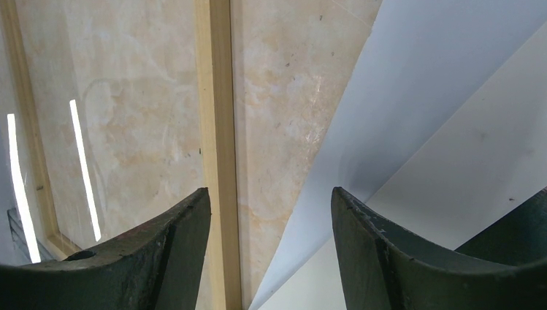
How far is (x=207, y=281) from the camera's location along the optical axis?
0.829 ft

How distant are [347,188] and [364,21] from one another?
3.05 inches

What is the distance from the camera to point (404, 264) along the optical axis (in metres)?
0.068

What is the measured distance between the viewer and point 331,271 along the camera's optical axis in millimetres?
169

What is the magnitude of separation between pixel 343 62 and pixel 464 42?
0.163 feet

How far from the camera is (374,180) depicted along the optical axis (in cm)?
14.6

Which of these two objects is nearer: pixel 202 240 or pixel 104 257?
pixel 104 257

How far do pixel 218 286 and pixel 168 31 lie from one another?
0.595 feet

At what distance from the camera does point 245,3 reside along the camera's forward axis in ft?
0.571

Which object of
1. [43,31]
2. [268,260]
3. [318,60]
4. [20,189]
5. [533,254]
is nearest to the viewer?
[533,254]

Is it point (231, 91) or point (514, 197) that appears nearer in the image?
point (514, 197)

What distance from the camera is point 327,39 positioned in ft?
0.485

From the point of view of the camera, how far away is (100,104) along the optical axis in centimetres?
31.1

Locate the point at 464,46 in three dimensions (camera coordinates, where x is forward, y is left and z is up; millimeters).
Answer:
(113, -70, 40)

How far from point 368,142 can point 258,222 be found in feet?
0.304

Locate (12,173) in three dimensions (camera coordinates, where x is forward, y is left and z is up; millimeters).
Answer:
(597, 492, -35)

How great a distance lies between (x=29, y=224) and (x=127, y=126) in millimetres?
471

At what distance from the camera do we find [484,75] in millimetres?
110

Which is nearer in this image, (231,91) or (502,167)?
(502,167)

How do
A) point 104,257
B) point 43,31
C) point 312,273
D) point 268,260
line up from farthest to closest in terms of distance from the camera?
point 43,31
point 268,260
point 312,273
point 104,257

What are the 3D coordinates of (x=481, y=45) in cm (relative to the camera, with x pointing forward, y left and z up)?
(10.9, -7.4, 3.9)

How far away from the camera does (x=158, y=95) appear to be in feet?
0.802

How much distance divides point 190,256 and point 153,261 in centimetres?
3.4
